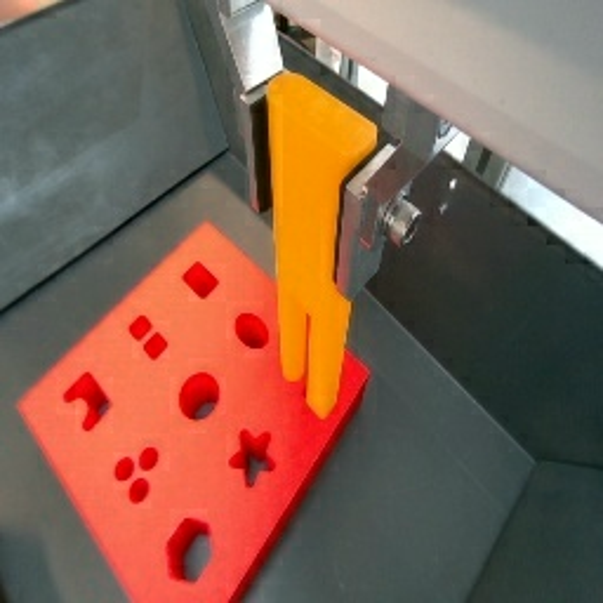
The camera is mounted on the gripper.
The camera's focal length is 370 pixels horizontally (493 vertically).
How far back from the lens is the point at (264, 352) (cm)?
35.4 cm
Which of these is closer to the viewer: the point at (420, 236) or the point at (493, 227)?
The point at (493, 227)
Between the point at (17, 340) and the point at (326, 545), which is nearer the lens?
The point at (326, 545)
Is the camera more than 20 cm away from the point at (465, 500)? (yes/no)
Yes
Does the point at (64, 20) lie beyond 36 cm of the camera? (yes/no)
Yes
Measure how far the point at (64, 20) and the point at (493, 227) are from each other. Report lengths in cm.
52.5 cm
